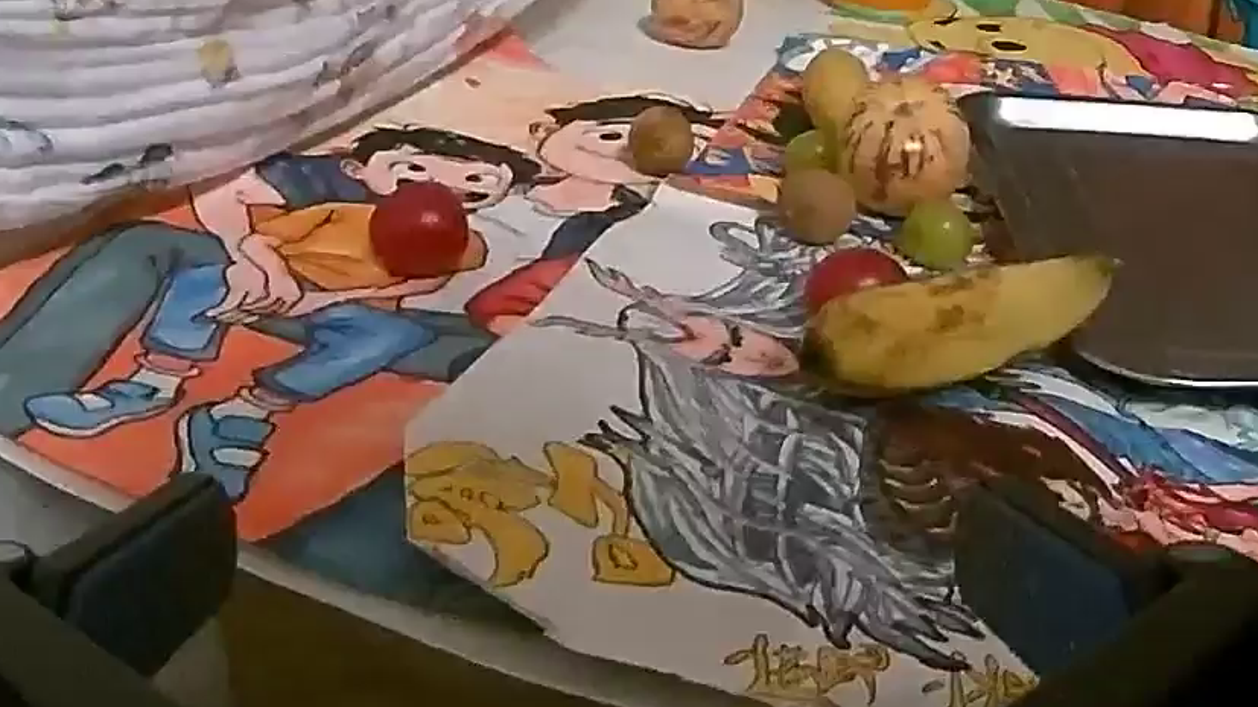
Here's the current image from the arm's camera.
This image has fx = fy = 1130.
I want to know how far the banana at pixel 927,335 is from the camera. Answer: 29.4cm
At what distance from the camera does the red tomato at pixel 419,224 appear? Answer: 35.4cm
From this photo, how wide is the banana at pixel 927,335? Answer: 3.0cm
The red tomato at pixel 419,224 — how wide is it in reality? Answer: 3.2cm
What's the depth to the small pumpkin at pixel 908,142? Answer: 40.6cm
